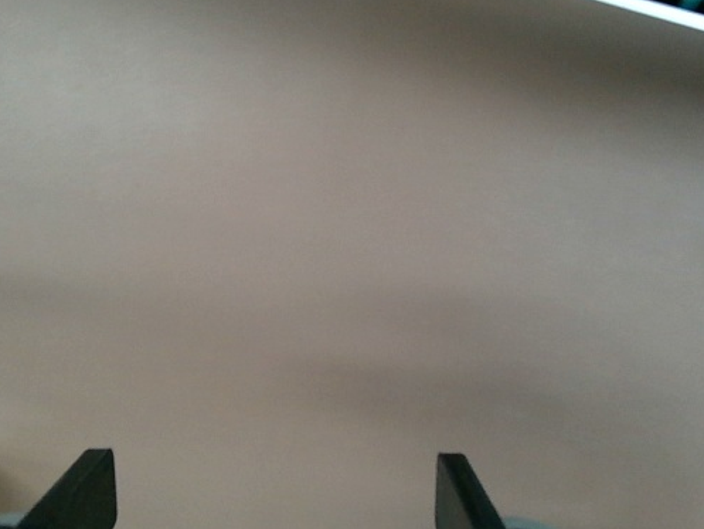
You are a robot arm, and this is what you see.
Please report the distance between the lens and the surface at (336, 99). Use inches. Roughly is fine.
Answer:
It's 20 inches away.
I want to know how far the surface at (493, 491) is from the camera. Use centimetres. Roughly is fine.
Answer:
58 centimetres from the camera.
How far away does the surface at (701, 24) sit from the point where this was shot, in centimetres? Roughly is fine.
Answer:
Looks like 54 centimetres.
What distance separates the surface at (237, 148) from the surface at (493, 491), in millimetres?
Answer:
About 432 millimetres apart.
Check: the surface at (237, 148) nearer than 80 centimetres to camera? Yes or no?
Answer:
Yes.
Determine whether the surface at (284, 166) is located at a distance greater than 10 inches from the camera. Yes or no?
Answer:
Yes.
